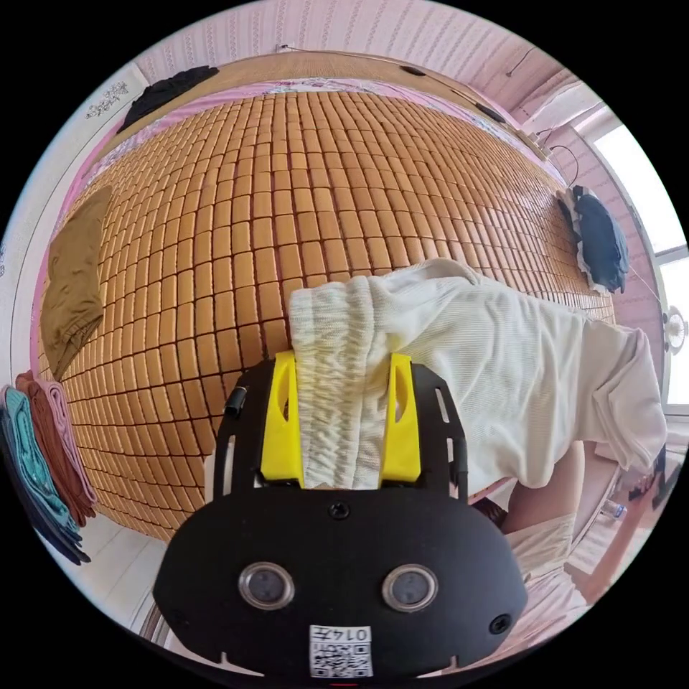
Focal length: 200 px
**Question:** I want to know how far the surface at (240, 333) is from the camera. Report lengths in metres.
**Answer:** 0.167 metres

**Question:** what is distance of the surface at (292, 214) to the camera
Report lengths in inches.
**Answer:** 7.2 inches

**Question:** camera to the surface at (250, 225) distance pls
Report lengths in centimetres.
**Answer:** 17.5 centimetres

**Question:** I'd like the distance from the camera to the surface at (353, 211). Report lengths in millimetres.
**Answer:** 194 millimetres

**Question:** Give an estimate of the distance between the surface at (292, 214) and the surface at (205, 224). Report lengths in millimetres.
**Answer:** 100 millimetres

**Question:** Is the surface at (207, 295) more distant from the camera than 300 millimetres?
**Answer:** Nope

